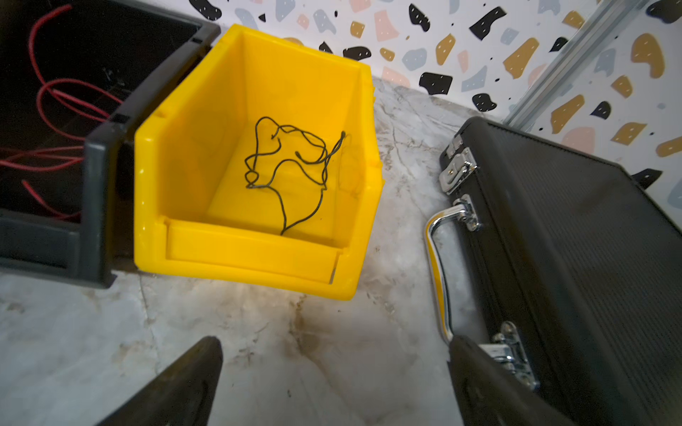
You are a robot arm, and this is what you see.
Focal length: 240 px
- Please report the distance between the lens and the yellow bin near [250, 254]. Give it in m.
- approximately 0.130m
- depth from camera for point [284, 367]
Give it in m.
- approximately 0.139m
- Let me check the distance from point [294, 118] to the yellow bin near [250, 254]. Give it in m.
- approximately 0.157m
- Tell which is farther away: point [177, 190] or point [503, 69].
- point [503, 69]
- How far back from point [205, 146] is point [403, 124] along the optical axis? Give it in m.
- approximately 0.167m
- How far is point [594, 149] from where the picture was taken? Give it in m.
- approximately 0.331m
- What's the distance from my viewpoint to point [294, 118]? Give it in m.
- approximately 0.242m
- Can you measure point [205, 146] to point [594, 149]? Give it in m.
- approximately 0.481m
